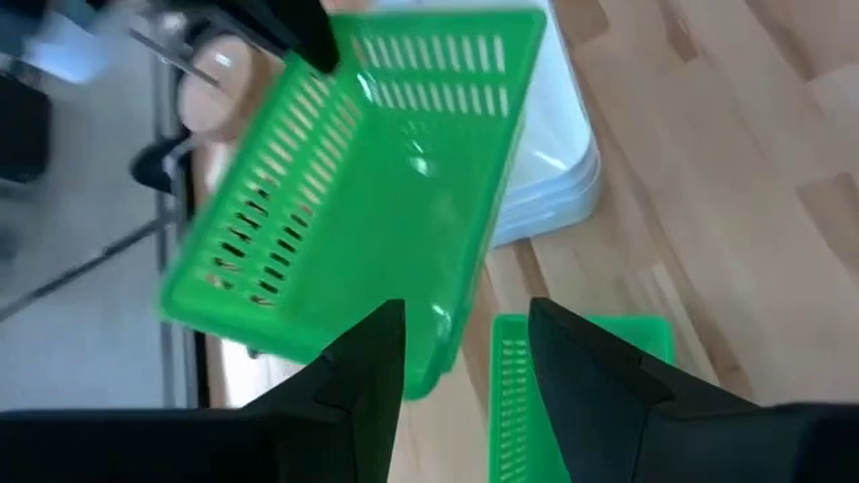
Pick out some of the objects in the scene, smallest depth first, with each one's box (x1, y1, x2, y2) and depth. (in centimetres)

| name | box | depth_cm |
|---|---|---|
| white plastic container | [499, 144, 600, 223] | 25.5 |
| white plastic container | [491, 166, 601, 247] | 31.1 |

